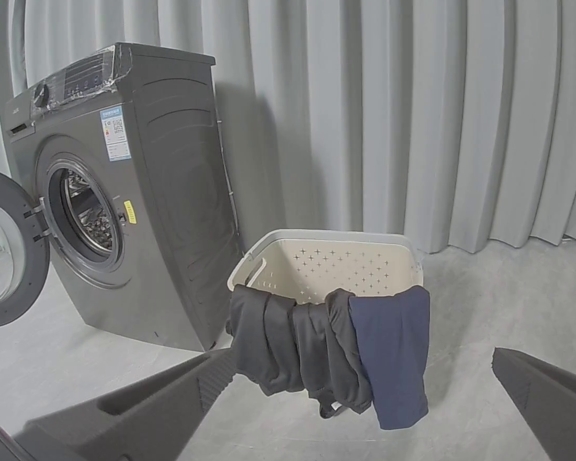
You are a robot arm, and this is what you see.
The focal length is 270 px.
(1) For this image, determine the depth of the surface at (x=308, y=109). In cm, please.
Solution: approximately 99 cm
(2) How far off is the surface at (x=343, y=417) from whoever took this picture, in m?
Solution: approximately 0.57 m
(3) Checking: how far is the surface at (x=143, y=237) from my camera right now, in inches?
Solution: approximately 25 in
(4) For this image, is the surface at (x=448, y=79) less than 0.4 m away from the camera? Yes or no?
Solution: no
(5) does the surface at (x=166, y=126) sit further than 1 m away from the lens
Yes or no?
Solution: no
